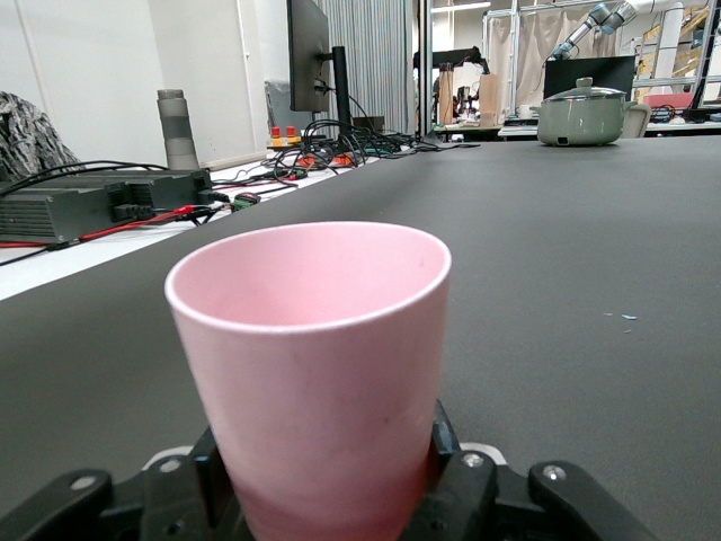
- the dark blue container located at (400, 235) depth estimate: not visible
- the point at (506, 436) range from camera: 16.5 cm
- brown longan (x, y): brown longan not found
